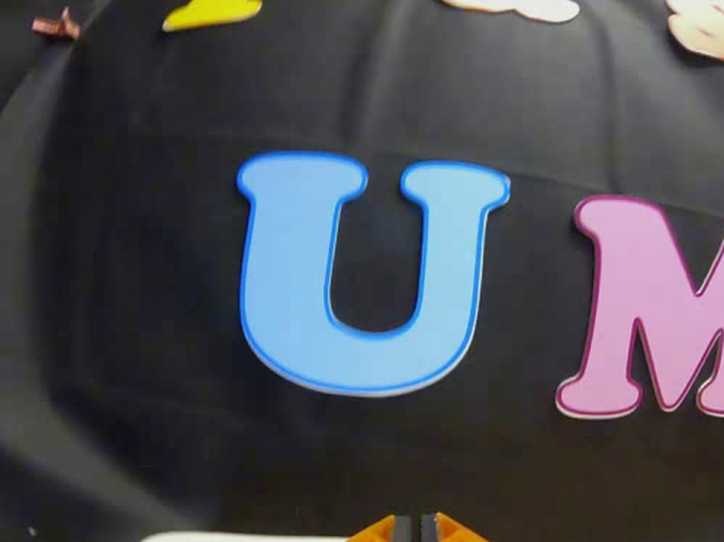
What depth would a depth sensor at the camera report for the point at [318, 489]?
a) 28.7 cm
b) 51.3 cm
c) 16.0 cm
b) 51.3 cm
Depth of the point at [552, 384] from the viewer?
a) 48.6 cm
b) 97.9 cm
a) 48.6 cm
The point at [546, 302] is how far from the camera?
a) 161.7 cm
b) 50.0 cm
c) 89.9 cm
b) 50.0 cm
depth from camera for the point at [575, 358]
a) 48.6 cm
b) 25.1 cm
a) 48.6 cm
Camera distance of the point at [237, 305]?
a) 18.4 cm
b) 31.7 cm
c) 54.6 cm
c) 54.6 cm
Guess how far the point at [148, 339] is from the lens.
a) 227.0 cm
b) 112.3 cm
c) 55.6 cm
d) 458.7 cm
c) 55.6 cm
